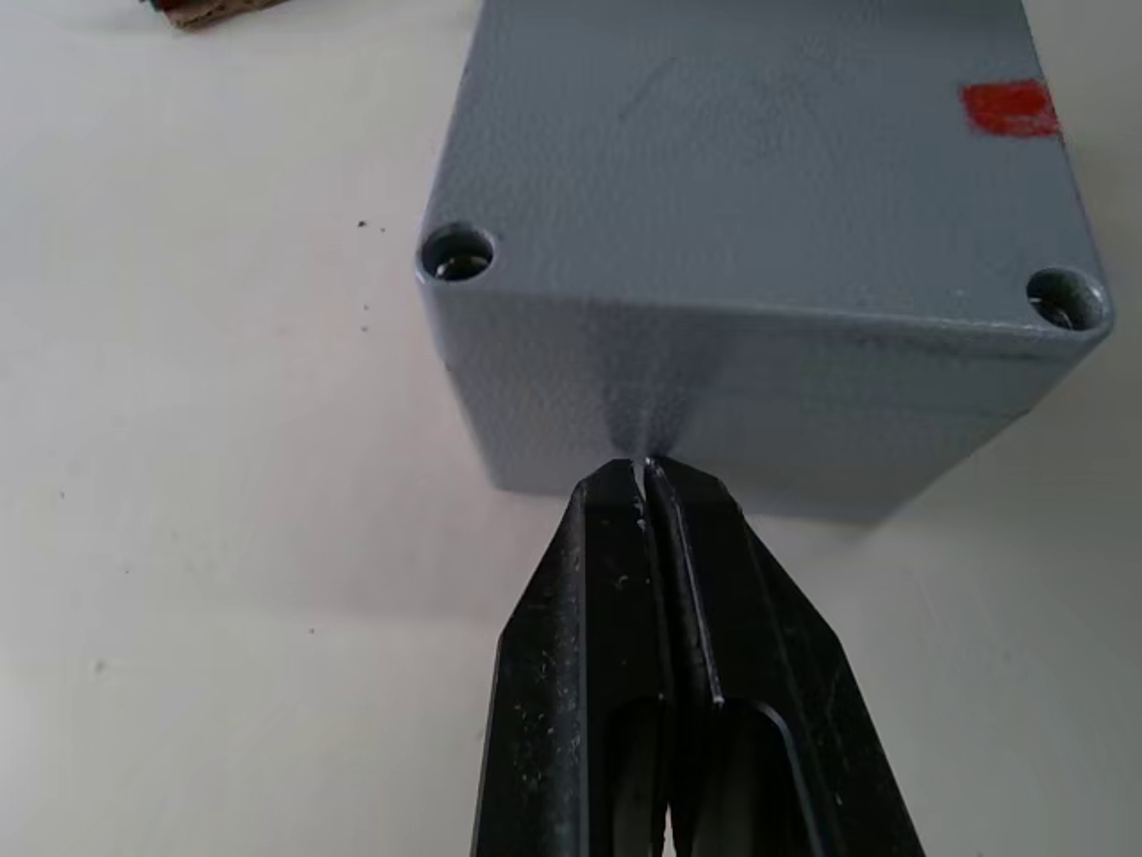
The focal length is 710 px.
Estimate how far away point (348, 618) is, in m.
0.11
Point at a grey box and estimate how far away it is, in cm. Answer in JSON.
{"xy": [736, 240], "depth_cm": 7.4}
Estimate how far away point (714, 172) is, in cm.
7.8
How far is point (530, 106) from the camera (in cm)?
8.4
